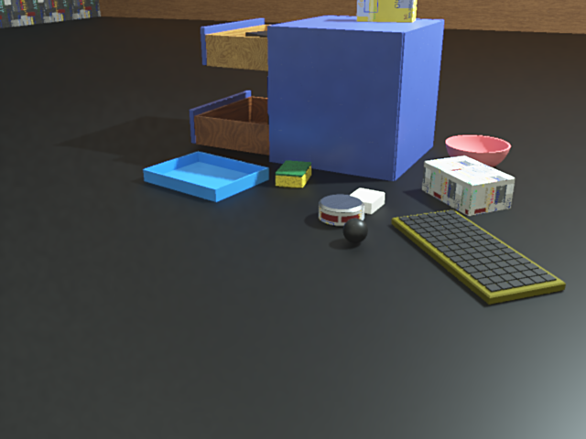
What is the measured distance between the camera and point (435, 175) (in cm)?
123.1

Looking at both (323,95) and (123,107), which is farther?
(123,107)

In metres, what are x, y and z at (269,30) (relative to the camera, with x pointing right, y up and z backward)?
(-0.052, 0.420, -1.348)

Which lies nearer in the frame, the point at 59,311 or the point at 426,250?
the point at 59,311

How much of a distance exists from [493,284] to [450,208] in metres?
0.339

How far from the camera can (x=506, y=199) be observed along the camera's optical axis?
1174mm

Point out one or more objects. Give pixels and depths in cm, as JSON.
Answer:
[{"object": "tray", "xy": [206, 175], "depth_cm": 136.9}, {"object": "bowl", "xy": [478, 146], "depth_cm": 147.4}, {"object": "box", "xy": [468, 185], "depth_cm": 113.6}, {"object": "sponge", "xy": [293, 174], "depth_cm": 128.8}]

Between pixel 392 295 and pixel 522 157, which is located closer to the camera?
pixel 392 295

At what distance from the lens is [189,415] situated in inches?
25.47

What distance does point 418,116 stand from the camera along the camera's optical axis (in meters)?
1.418

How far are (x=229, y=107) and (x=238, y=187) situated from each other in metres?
0.475

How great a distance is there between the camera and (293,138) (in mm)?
1417

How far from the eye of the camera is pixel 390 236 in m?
1.068

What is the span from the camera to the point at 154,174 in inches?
51.70

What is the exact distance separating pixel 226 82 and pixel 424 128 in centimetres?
116.5

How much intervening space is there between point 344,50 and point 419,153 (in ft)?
1.130

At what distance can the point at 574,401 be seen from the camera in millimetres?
667

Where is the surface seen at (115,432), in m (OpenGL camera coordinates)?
(-0.182, -0.219, -0.625)
